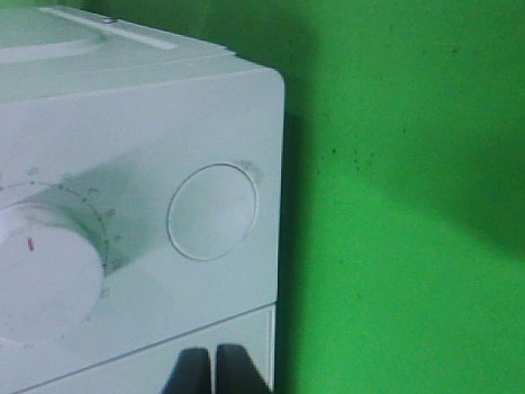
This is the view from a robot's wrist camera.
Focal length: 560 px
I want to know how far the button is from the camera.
Depth: 19.1 cm.
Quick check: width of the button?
About 3.5 cm across.
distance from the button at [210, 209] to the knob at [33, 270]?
Looks like 6.4 cm.
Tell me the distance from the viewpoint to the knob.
About 15.4 cm from the camera.
